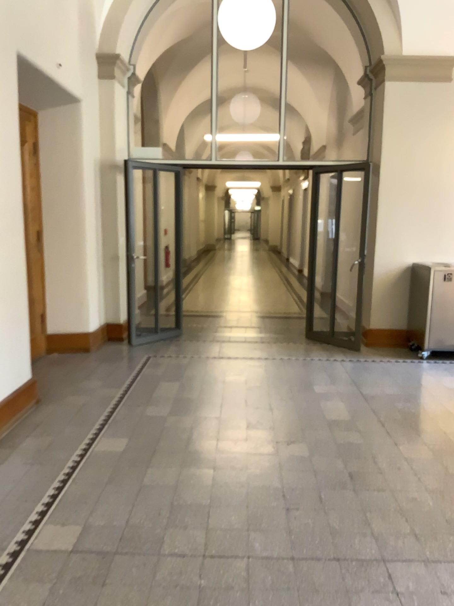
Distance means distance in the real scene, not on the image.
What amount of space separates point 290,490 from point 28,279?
10.1 ft

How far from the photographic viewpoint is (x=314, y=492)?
9.19 feet

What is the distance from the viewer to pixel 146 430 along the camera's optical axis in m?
3.60

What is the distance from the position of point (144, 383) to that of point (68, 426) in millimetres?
1038

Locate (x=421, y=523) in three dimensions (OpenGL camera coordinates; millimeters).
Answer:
(971, -1129, -2533)

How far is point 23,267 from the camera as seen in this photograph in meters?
3.88

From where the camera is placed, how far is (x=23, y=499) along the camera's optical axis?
269 centimetres

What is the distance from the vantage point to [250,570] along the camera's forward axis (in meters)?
2.18

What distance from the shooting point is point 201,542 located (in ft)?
7.77

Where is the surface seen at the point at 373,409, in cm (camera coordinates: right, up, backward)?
(117, -89, -402)

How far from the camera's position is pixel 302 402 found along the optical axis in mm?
4168

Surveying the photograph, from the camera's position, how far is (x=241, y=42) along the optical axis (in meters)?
4.26

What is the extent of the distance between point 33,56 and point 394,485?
399 cm

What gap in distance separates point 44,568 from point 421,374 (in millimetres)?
3785

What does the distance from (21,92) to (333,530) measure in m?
4.02

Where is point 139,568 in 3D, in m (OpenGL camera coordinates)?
(-0.37, -1.17, -2.19)

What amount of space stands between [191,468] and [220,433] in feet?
1.77

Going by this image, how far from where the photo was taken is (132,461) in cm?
314
